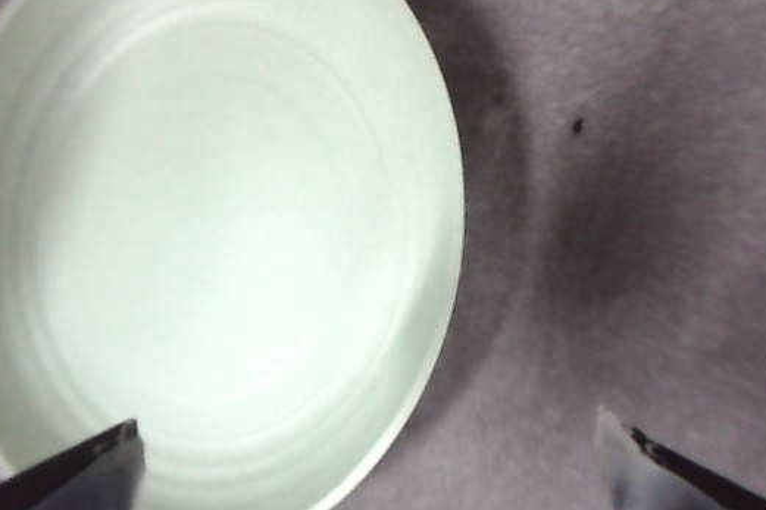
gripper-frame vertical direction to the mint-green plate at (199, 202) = up
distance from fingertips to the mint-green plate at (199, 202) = 126 millimetres
